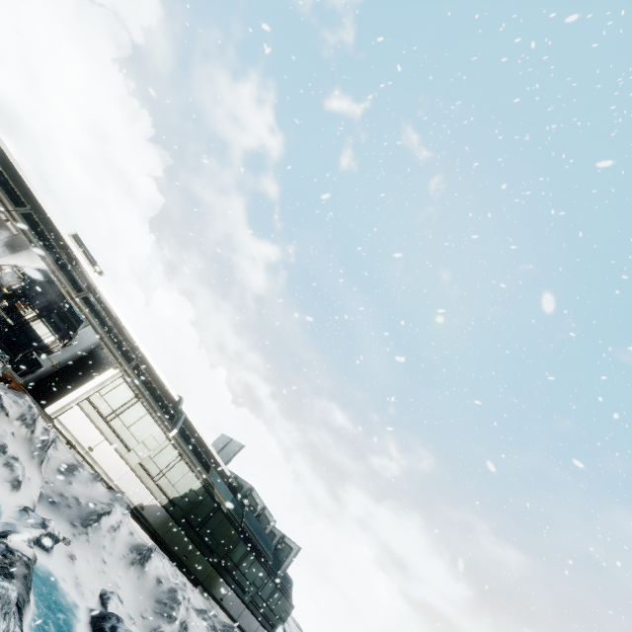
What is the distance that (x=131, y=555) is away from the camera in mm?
9844

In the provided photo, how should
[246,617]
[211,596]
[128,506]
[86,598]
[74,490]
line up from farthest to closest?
[246,617]
[211,596]
[128,506]
[74,490]
[86,598]

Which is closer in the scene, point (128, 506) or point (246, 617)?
point (128, 506)

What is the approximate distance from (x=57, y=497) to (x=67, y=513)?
59 cm

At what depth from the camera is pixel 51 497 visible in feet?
28.8

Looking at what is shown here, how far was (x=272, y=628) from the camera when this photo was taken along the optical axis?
723 inches

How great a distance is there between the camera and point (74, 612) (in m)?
6.54

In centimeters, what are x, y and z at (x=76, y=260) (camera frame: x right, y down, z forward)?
(-1102, -257, 1455)

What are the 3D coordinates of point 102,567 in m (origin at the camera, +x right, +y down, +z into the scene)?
(-5.73, 6.74, 8.47)

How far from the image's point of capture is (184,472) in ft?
49.4

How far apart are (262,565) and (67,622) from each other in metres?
14.4

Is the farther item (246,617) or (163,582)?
(246,617)

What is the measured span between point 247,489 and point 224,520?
338 cm

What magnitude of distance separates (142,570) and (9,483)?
5.15m

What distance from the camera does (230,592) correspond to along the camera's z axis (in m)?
16.6

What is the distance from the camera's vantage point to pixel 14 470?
7.55m

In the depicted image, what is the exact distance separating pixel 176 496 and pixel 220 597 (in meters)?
6.42

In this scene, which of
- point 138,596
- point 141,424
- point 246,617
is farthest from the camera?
point 246,617

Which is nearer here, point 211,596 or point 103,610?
point 103,610

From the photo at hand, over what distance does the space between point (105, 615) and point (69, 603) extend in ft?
2.53

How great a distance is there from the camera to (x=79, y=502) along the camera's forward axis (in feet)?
30.6

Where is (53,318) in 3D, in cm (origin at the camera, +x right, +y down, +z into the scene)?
(-1519, 14, 1831)

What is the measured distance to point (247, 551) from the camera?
17312 millimetres
